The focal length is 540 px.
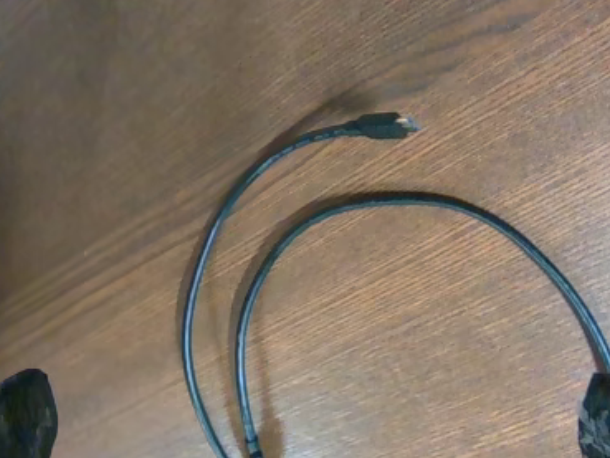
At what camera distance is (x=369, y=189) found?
28.6 cm

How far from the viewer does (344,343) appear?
0.305m

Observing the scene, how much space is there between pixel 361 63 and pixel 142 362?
0.233 meters

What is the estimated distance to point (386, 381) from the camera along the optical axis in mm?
301

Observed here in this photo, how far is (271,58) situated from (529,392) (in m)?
0.223

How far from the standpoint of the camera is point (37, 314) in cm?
37.7

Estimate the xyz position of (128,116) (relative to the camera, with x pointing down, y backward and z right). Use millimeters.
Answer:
(-68, -327, -107)

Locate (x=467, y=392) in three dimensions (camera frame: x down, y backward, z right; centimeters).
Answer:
(8.8, -28.7, 8.7)

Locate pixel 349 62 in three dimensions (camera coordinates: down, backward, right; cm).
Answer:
(-8.7, -27.8, 2.3)

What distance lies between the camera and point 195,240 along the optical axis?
32.5 centimetres

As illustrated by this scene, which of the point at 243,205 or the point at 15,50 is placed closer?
the point at 243,205

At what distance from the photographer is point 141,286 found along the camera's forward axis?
344mm

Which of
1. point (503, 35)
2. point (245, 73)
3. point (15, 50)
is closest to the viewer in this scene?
point (503, 35)

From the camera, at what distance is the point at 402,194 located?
0.280m

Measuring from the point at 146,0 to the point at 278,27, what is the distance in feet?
0.279

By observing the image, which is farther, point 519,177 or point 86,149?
point 86,149

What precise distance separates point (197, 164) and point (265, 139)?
46mm

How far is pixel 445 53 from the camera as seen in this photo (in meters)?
0.262

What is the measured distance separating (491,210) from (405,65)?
0.280 ft

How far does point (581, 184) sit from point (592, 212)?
0.015 meters

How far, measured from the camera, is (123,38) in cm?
31.9

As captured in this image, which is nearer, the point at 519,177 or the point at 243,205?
the point at 519,177

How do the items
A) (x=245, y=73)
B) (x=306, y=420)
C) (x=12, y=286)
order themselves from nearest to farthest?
(x=245, y=73) → (x=306, y=420) → (x=12, y=286)
